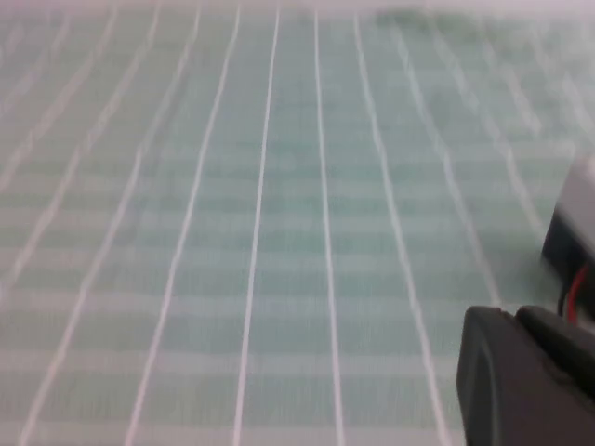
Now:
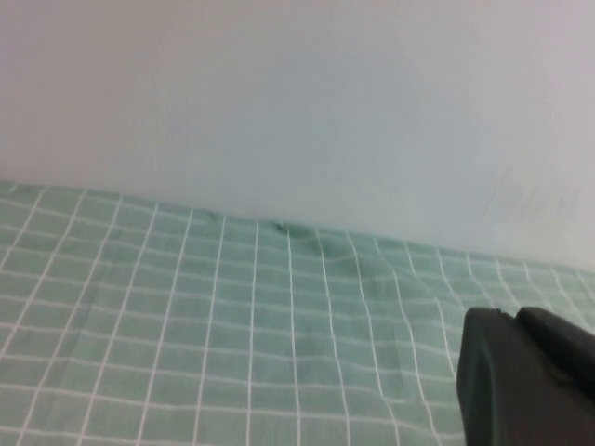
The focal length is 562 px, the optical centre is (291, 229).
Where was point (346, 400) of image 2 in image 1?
[491, 137]
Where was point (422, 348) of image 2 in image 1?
[574, 94]
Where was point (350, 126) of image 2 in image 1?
out of view
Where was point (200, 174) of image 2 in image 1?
out of view
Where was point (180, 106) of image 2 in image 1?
out of view
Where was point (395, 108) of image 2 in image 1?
out of view
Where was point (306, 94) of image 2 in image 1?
out of view
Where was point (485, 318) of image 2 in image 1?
on the gripper
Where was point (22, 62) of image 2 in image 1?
out of view
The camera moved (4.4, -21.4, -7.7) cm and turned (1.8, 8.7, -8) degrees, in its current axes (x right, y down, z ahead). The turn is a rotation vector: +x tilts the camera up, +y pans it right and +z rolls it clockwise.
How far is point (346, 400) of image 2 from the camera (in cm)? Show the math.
In image 1: (491, 137)
Lens distortion: small
Without the rotation = (491, 137) rotated by (-1.8, -8.7, 8) degrees = (408, 180)
Parallax in y = 180 - 400 = -220 px
Pixels from centre = 180 - 229 = -49 px
Depth = (focal length × move down - pixels from centre × move ahead) / parallax = (562 × (-21.4) - (-49) × (-7.7)) / (-220) = (-12026.8 - 377.3) / (-220) = -12404.1 / (-220) = 56.4 cm
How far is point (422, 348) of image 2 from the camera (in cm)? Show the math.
In image 1: (574, 94)
Lens distortion: small
Without the rotation = (574, 94) rotated by (-1.8, -8.7, 8) degrees = (486, 152)
Parallax in y = 152 - 348 = -196 px
Pixels from centre = 152 - 229 = -77 px
Depth = (focal length × move down - pixels from centre × move ahead) / parallax = (562 × (-21.4) - (-77) × (-7.7)) / (-196) = (-12026.8 - 592.9) / (-196) = -12619.7 / (-196) = 64.4 cm
